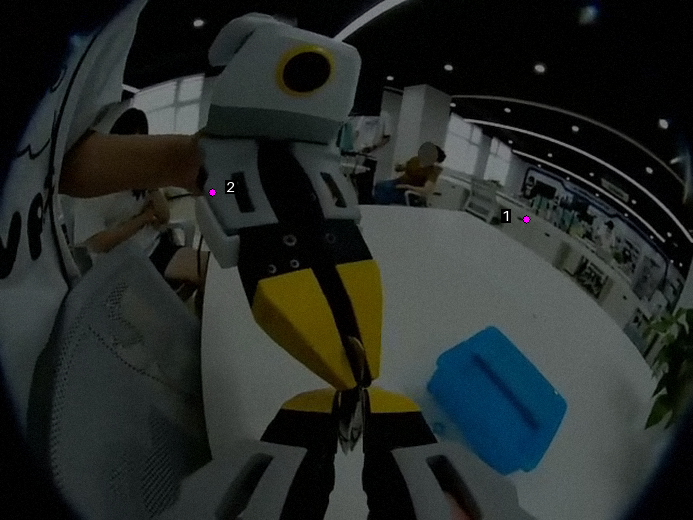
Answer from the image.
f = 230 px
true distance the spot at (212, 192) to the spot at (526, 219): 267 centimetres
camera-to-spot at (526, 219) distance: 183 centimetres
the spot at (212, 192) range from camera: 7 centimetres
